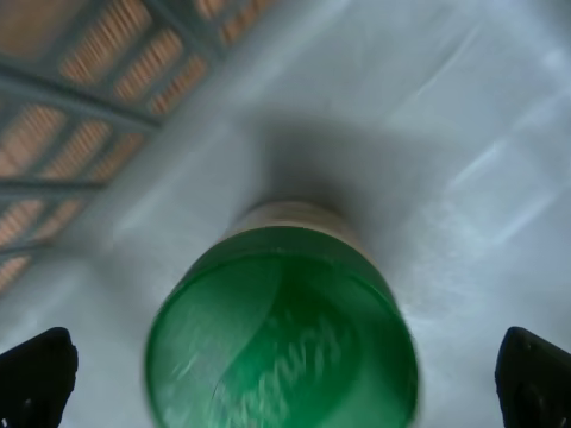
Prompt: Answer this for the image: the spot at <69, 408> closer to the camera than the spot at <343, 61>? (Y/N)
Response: N

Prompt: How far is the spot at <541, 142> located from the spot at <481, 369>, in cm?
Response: 9.9 cm

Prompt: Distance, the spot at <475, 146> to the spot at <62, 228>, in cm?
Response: 18.5 cm

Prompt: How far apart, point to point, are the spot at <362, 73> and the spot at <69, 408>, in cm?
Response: 21.5 cm

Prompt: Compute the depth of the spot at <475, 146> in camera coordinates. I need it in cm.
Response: 15.8 cm

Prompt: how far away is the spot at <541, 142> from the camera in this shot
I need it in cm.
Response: 15.6 cm

